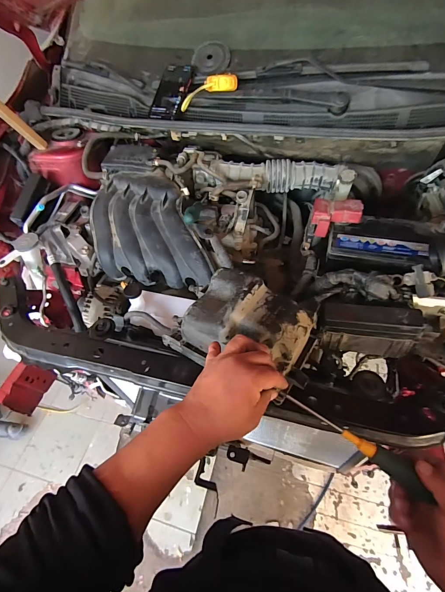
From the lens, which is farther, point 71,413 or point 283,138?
point 71,413

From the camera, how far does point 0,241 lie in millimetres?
805

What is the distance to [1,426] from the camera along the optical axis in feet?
4.770

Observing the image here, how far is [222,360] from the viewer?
1.297ft

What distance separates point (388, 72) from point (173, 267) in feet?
2.126

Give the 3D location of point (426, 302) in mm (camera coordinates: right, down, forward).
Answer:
(396, 14, 607)

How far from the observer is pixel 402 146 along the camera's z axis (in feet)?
2.440

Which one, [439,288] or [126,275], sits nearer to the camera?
[439,288]

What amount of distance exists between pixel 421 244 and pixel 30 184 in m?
1.011

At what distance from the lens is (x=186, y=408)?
0.366 meters

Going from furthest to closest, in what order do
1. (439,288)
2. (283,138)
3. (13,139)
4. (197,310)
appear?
(13,139) > (283,138) > (439,288) > (197,310)

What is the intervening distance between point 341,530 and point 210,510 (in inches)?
20.91

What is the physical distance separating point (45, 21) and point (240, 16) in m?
0.573

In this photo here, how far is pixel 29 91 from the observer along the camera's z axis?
0.965m

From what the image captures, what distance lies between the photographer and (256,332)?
49.8cm

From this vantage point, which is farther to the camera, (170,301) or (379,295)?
(170,301)

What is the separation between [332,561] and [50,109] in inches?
44.21

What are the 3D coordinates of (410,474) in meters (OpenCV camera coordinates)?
(0.235, 0.224, 0.386)

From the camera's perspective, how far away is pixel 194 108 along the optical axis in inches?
30.75

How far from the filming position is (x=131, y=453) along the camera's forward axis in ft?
1.101

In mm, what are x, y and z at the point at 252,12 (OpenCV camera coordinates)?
(75, -711, 796)

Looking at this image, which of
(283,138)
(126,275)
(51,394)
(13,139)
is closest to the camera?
(283,138)

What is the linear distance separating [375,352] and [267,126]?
52.5 centimetres
